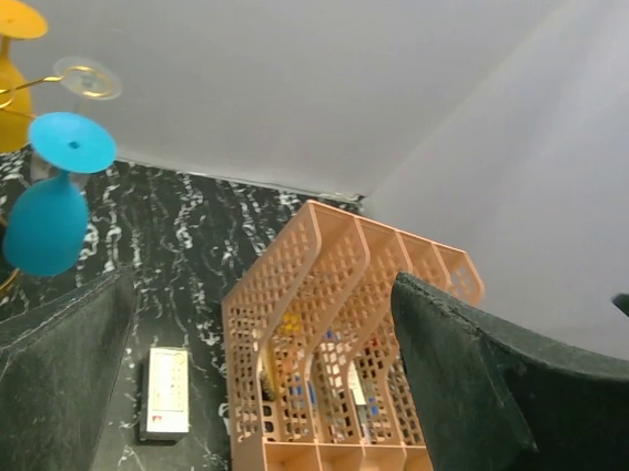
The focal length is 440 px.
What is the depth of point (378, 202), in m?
1.22
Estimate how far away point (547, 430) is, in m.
0.07
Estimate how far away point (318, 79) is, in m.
0.88
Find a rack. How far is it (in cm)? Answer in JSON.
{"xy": [307, 317], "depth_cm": 67.4}
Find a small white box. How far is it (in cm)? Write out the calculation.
Position in the image: (164, 397)
Endpoints: (164, 348), (164, 439)
Apparent size = 439 - 348 = 91 px
True size ≈ 11.6 cm
Depth = focal length * true size / apparent size = 440 * 11.6 / 91 = 56.1 cm
